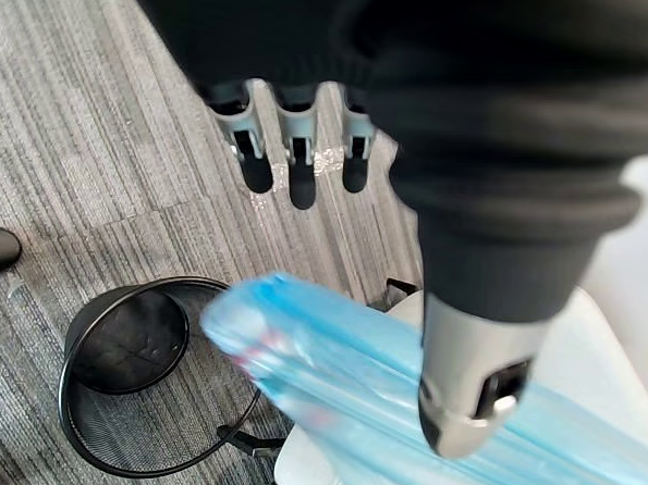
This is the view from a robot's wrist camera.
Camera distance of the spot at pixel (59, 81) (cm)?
51.2cm.

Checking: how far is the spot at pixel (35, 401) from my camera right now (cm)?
47.1cm.

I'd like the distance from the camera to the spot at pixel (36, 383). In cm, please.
47.4cm.

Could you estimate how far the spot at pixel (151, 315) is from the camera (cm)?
56.7cm.

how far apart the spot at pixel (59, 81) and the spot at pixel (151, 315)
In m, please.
0.381m.

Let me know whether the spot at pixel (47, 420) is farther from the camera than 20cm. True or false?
True.

